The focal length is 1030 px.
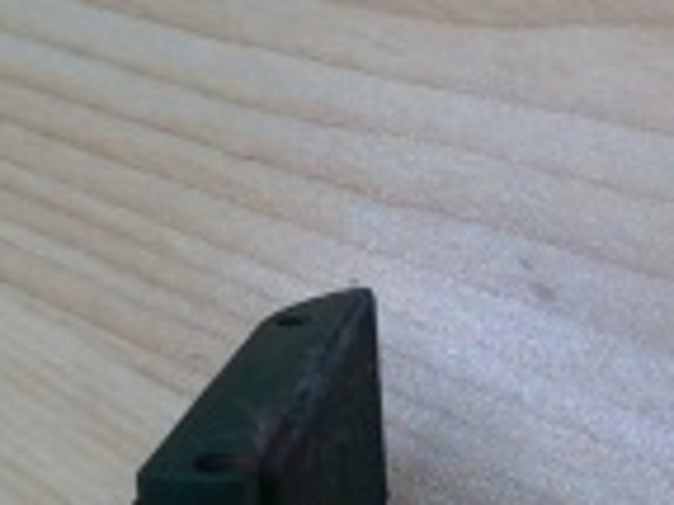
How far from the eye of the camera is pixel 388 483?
0.11 metres

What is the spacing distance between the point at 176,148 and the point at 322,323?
60mm

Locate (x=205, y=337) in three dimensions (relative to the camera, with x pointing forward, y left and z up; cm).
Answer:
(12.7, 1.5, -1.0)

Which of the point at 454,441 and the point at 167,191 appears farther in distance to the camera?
the point at 167,191

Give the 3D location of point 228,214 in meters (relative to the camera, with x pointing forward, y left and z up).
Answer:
(0.136, 0.013, 0.005)

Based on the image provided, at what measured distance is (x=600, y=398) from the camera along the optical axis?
0.11 m

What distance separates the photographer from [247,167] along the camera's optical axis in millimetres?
140

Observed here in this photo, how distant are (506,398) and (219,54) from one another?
6.7 cm

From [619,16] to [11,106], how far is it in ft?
0.27

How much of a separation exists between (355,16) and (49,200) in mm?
48

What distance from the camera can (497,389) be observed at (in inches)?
4.55

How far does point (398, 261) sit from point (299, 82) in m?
0.03

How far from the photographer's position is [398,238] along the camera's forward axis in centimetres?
12.9

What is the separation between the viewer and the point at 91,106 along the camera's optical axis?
15.0cm

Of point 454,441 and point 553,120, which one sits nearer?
point 454,441

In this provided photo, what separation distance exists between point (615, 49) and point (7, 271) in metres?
0.08

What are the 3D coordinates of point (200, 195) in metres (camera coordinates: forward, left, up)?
(0.139, 0.016, 0.007)

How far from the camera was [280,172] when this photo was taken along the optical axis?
0.14 metres

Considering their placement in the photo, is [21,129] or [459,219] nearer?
[459,219]

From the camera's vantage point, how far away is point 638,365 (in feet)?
0.37

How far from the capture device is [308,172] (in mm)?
138
